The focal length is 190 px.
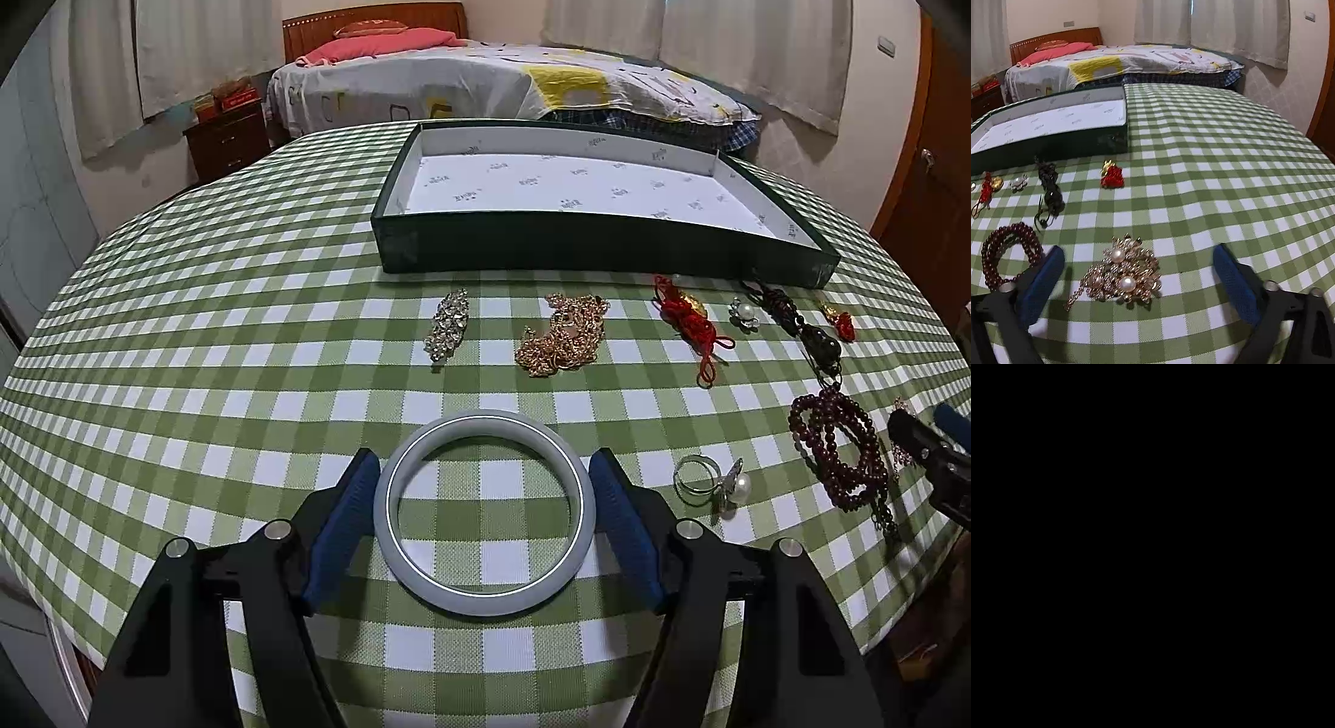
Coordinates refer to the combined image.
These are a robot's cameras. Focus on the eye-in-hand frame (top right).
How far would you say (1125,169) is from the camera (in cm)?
19.2

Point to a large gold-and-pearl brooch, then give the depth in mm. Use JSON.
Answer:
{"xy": [1124, 274], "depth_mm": 106}

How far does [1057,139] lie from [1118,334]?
18.8cm

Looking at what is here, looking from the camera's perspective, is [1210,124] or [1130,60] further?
[1130,60]

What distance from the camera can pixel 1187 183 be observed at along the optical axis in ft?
0.589

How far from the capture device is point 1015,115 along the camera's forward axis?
325 mm

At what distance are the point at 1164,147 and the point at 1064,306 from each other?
193mm

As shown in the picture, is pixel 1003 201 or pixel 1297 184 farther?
pixel 1297 184

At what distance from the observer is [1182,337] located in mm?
81

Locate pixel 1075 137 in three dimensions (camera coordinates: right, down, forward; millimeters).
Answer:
(-81, -49, 186)

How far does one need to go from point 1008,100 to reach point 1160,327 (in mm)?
2659

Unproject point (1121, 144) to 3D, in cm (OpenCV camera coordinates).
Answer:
(-3.4, -4.2, 20.4)

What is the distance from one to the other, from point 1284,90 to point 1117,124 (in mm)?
1596

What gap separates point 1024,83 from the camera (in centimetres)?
95.6

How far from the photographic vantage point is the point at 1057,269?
87mm

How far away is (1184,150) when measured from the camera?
0.223 meters

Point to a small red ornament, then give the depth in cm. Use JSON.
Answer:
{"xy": [1113, 175], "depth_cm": 17.1}

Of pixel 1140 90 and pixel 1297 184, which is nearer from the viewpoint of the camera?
pixel 1297 184

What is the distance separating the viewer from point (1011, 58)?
1.468 metres
